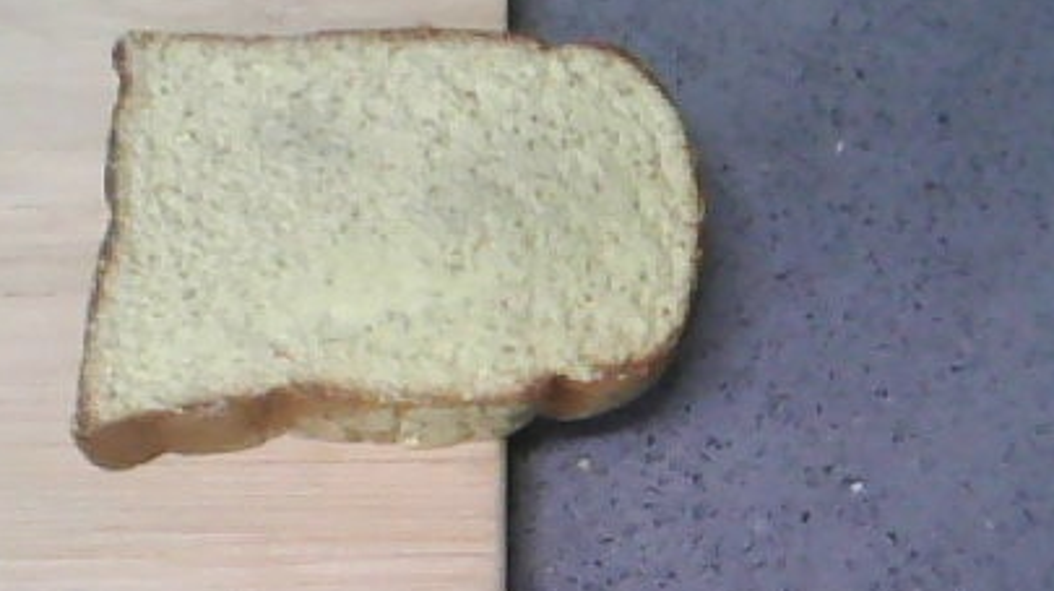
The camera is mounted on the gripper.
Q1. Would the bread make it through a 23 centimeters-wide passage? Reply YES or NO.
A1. YES

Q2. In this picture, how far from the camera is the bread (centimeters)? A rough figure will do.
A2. ~30 centimeters

